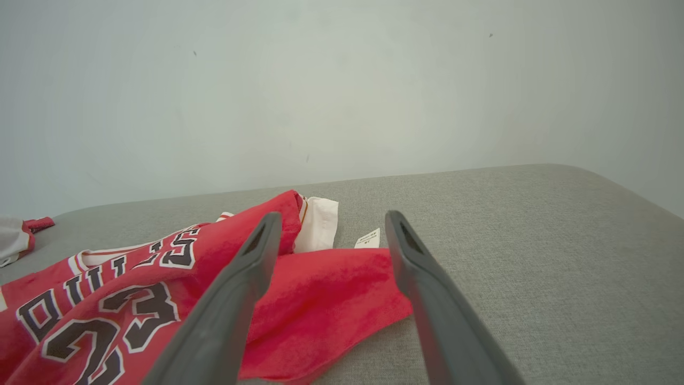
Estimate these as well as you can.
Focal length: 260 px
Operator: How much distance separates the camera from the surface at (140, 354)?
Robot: Close to 0.166 meters.
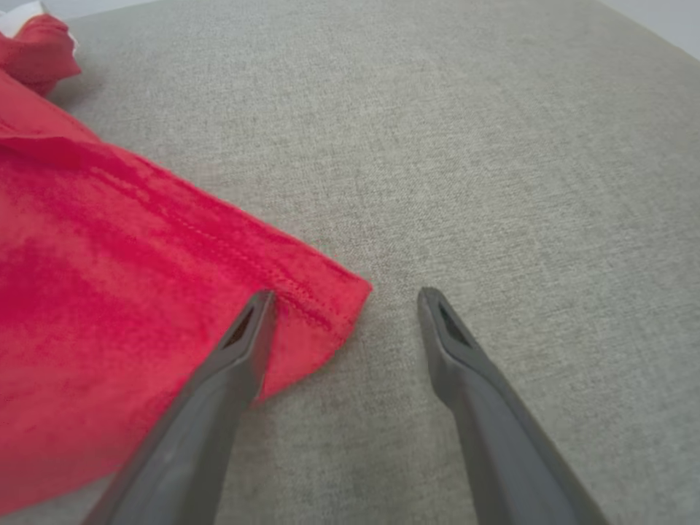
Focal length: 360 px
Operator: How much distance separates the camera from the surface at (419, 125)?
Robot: Close to 0.159 meters.
